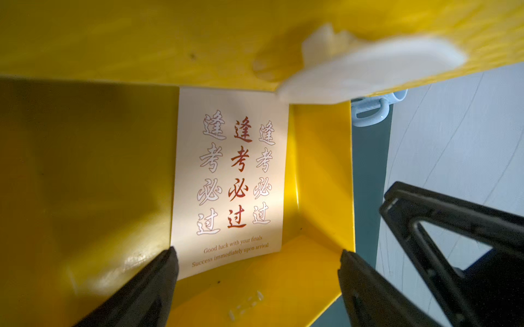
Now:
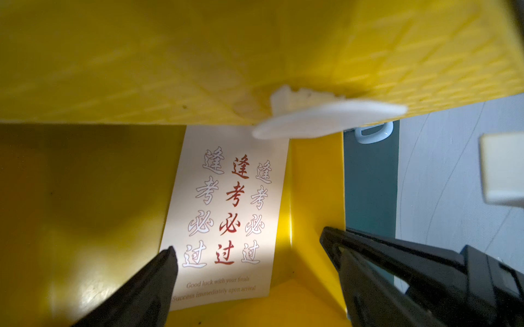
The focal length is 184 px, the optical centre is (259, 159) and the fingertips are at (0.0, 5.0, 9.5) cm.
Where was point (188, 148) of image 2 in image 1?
[184, 113]
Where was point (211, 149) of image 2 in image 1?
[210, 114]
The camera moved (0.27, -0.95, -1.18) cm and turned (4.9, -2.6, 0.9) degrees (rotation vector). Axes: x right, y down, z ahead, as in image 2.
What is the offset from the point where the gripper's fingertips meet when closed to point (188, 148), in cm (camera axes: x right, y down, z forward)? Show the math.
In image 1: (184, 113)
Lens distortion: small, but non-square pixels can throw off triangulation
Depth by eye ~ 12.7 cm
Right of the camera = (x - centre x) * depth / focal length = (188 - 259) * 12.7 / 184 = -4.9 cm
Down from the camera = (y - centre y) * depth / focal length = (148 - 159) * 12.7 / 184 = -0.8 cm
From the fingertips = (right, down, depth) - fingertips = (-4.9, -0.8, 12.7) - (0.0, 5.0, 9.5) = (-4.9, -5.8, 3.2) cm
Between the fingers? no
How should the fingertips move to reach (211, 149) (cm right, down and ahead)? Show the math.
In image 1: (210, 114)
Lens distortion: small, but non-square pixels can throw off triangulation
Depth by eye ~ 13.4 cm
Right of the camera = (x - centre x) * depth / focal length = (211 - 259) * 13.4 / 184 = -3.5 cm
Down from the camera = (y - centre y) * depth / focal length = (149 - 159) * 13.4 / 184 = -0.7 cm
From the fingertips = (right, down, depth) - fingertips = (-3.5, -0.7, 13.4) - (0.0, 5.0, 9.5) = (-3.5, -5.7, 3.9) cm
Between the fingers? no
